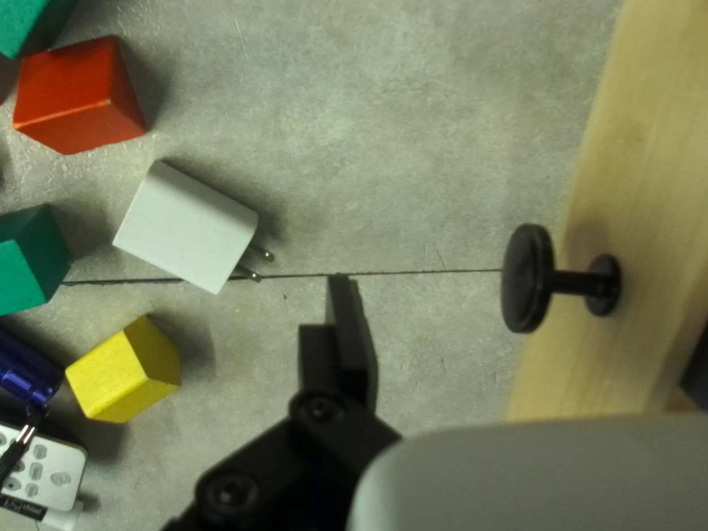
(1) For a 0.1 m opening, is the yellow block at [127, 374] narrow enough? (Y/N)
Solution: Y
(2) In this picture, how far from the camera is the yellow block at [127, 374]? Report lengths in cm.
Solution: About 28.1 cm from the camera.
